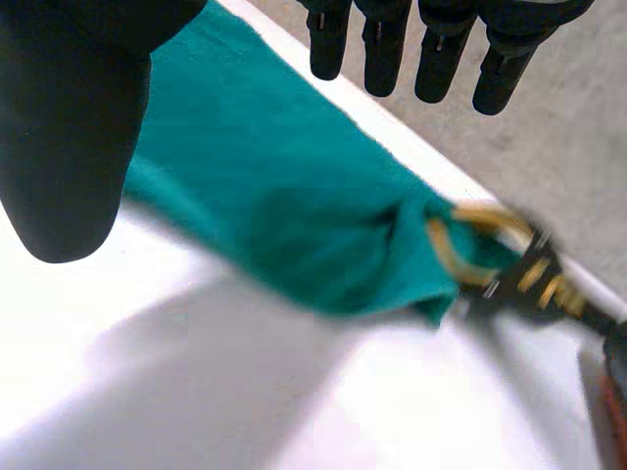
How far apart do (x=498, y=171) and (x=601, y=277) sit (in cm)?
21.8

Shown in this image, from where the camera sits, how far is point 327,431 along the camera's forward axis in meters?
0.176

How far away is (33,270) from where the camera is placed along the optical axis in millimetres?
164

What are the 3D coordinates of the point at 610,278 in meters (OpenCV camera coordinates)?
(0.448, 0.070, 0.569)

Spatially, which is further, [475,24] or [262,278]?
[475,24]

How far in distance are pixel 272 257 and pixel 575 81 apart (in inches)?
21.27

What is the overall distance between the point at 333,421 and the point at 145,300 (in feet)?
0.345

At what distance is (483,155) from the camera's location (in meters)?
0.624

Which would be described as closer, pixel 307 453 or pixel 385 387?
pixel 307 453

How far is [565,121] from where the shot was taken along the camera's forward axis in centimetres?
55.2

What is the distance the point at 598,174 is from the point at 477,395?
469mm

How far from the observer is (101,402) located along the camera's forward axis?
0.139 metres

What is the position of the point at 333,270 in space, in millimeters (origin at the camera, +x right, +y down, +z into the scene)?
(16, 26, 260)

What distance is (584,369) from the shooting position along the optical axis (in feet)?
1.104

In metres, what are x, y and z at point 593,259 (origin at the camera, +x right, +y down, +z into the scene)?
(0.426, 0.042, 0.576)

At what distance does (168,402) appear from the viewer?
151 millimetres

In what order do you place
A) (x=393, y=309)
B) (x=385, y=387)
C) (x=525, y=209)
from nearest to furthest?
(x=385, y=387), (x=393, y=309), (x=525, y=209)

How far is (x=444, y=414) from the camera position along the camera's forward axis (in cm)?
21.7

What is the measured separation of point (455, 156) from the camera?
64.9 cm

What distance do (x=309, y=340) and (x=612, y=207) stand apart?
55.7 centimetres

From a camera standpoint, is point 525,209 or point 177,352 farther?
point 525,209

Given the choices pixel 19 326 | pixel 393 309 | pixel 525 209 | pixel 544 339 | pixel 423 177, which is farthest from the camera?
pixel 525 209

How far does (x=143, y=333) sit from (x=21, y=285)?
5.3 centimetres
